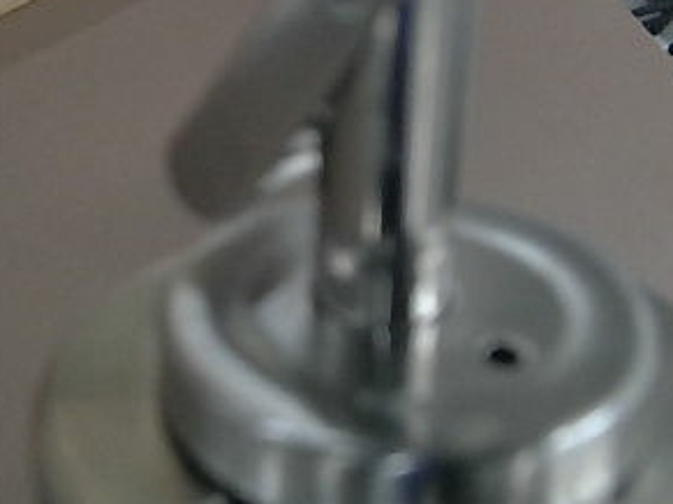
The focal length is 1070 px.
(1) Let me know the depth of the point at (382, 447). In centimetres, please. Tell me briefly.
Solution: Around 12 centimetres.
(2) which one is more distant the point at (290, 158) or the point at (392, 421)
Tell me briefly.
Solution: I'd go with the point at (290, 158).
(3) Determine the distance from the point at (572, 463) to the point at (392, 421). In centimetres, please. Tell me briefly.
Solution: Around 2 centimetres, point to point.
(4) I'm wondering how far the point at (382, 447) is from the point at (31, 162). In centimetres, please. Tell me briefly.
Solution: approx 27 centimetres
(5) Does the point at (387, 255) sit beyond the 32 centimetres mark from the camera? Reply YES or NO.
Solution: NO
